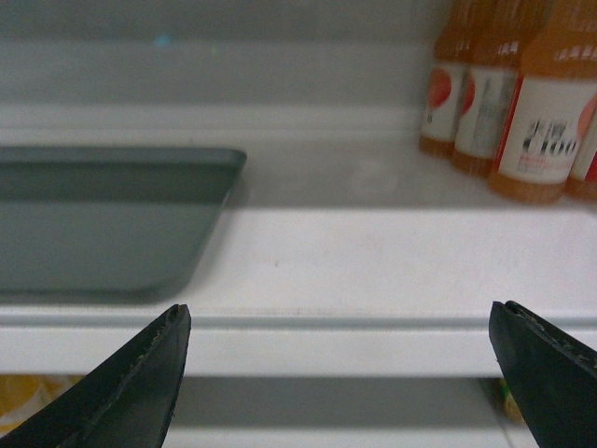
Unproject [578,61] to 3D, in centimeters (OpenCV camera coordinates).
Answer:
(21.7, -13.6, 29.6)

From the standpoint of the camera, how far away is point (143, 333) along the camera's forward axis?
84 millimetres

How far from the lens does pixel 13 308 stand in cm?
21.6

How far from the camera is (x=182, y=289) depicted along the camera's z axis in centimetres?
23.6

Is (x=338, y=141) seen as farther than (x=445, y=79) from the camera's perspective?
Yes

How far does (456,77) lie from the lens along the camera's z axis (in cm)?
41.1

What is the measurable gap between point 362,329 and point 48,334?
0.585 feet

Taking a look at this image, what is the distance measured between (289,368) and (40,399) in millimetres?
358

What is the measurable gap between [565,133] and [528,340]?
30.6 cm

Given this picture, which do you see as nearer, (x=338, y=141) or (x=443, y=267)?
(x=443, y=267)

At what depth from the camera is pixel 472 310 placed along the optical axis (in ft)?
0.735

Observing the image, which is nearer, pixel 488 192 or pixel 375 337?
pixel 375 337

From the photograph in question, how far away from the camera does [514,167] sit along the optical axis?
1.126 ft

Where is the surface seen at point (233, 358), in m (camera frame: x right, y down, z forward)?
(-0.042, 0.074, 0.216)

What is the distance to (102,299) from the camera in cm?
21.8

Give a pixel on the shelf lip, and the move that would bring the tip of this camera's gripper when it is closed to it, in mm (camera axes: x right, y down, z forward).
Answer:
[336, 350], offset (9, 46, 114)

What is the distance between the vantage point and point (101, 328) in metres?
0.215

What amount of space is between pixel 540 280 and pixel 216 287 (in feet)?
0.707
